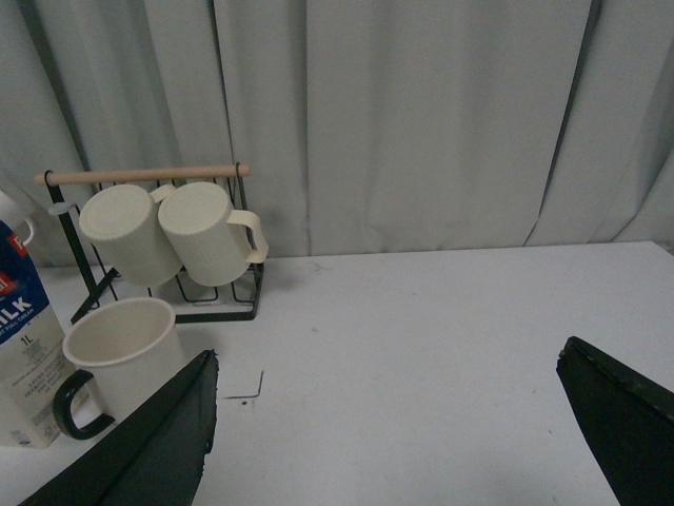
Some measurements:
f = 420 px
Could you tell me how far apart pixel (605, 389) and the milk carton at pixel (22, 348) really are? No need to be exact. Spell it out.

four hundred six millimetres

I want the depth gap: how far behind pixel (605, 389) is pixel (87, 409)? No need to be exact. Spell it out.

three hundred twenty-seven millimetres

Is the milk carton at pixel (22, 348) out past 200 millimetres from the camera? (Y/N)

Y

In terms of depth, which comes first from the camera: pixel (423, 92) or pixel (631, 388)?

pixel (631, 388)

